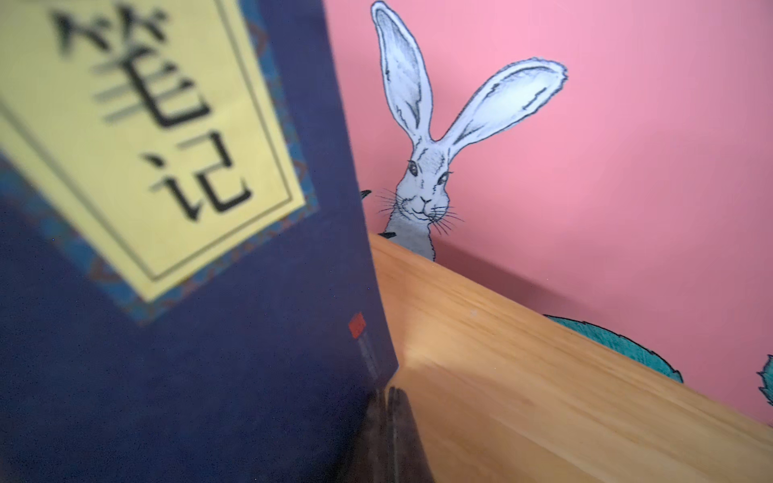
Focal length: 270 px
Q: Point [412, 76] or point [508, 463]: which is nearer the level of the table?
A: point [508, 463]
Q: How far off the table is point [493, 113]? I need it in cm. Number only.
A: 3.0
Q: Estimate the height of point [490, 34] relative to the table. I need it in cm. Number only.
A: 7.8
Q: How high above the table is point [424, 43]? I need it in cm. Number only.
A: 6.3
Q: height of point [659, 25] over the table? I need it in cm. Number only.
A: 10.1
